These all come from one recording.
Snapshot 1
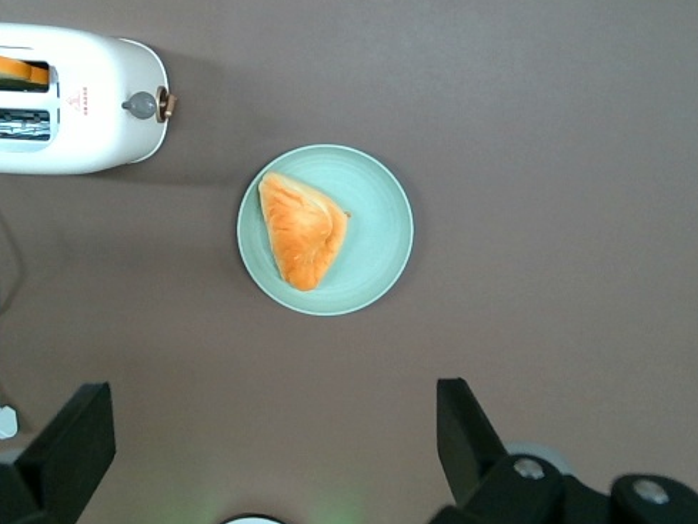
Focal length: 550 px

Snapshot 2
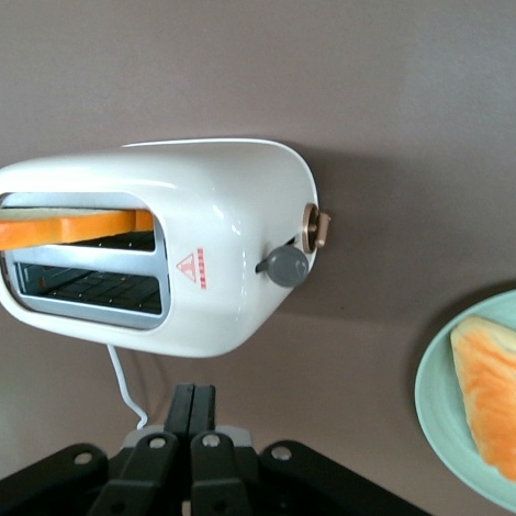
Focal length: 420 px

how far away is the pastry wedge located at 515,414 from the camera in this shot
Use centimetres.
Measured from the camera, the pastry wedge located at 515,414 is 29.5 cm away.
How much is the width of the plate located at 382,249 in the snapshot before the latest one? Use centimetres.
The true width of the plate located at 382,249 in the snapshot before the latest one is 20.2 cm.
